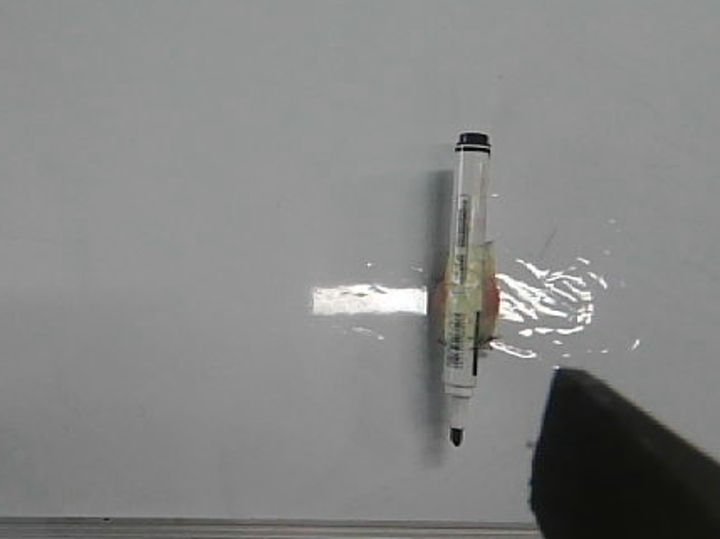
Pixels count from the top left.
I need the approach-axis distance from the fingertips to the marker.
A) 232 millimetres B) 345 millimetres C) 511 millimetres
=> A
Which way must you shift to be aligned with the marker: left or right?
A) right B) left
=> A
